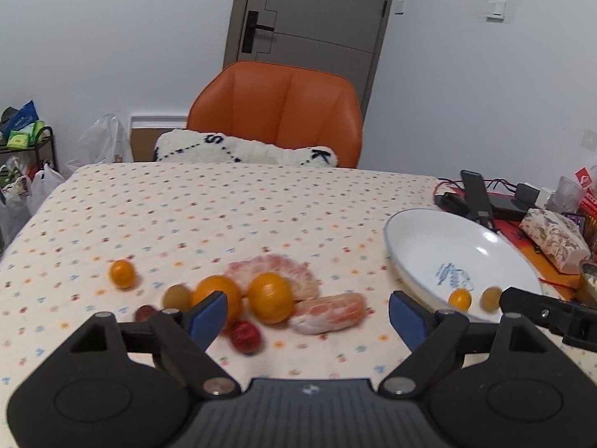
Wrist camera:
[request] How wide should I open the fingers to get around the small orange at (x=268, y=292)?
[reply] 3 centimetres
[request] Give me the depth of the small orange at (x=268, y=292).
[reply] 23 centimetres
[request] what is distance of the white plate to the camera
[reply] 37 centimetres
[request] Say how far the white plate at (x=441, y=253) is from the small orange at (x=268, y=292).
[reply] 25 centimetres
